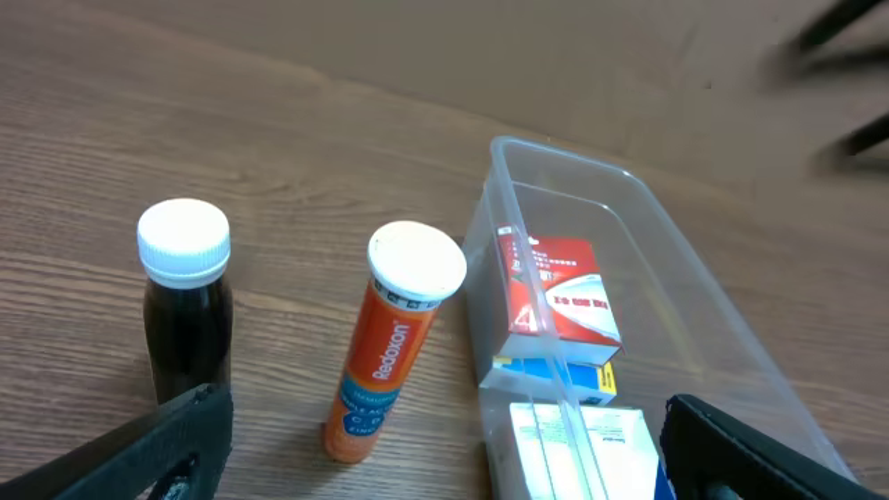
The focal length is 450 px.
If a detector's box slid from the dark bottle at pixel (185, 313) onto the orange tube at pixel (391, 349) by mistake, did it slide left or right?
Right

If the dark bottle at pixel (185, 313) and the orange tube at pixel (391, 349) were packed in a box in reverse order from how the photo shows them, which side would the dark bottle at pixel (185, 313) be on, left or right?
Right

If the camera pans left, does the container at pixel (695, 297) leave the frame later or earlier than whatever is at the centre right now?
Earlier

